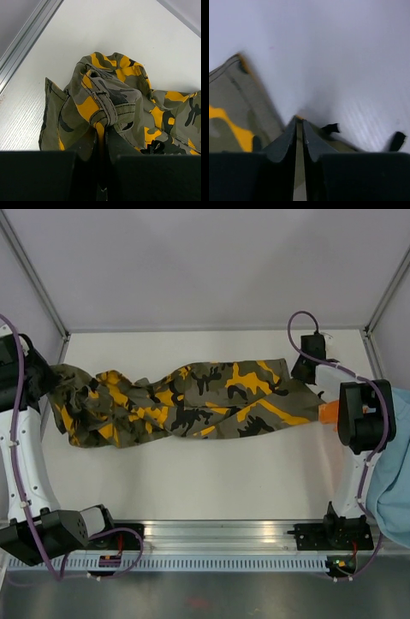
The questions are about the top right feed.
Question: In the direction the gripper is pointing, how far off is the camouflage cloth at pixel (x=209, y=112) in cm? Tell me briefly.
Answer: Around 3.3 cm to go.

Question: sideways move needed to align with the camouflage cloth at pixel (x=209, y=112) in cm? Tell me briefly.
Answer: For the camouflage cloth at pixel (x=209, y=112): 10.5 cm left.

